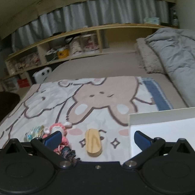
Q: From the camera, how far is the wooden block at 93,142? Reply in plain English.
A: 12.3 in from the camera.
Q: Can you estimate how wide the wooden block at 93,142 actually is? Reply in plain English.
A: 1.8 in or so.
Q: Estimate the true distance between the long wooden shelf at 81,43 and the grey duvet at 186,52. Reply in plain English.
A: Straight line: 40.5 in.
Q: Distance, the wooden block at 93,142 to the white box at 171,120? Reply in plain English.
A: I'd say 10.7 in.
